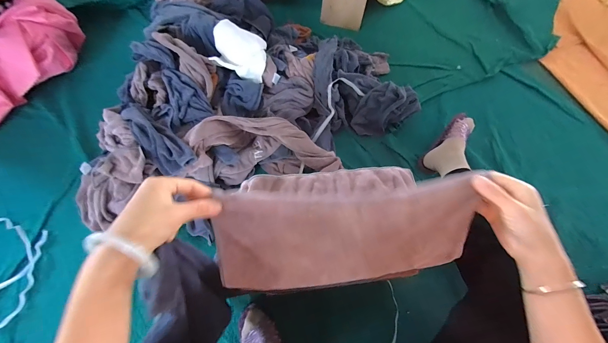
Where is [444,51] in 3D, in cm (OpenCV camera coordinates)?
(57.3, -49.2, 108.8)

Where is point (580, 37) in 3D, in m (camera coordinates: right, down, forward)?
(1.173, -0.567, 1.128)

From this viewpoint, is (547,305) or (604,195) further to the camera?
(604,195)

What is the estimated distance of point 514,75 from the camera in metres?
1.025

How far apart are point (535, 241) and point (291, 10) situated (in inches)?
46.98

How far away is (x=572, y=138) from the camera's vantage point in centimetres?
89.3

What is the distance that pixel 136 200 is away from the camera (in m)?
0.270

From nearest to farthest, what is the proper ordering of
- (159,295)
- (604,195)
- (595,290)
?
(159,295), (595,290), (604,195)

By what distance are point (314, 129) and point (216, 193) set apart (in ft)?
1.770

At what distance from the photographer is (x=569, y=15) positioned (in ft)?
3.863

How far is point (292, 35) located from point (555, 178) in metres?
0.946

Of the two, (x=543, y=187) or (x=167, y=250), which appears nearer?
(x=167, y=250)

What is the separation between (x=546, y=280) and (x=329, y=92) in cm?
62.6

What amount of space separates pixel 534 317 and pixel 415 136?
24.88 inches

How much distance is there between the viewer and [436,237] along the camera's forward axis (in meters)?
0.378

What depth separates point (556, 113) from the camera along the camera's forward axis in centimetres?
95.2

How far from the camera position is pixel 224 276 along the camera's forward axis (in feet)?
1.145

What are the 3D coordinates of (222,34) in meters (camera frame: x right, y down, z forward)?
(-0.223, -0.374, 0.727)

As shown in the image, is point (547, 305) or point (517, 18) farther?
point (517, 18)

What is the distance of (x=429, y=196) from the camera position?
343 millimetres

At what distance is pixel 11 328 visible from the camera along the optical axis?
24.61 inches

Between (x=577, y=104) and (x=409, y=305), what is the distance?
1003 mm

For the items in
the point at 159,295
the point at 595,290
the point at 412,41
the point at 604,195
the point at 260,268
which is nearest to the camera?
the point at 159,295
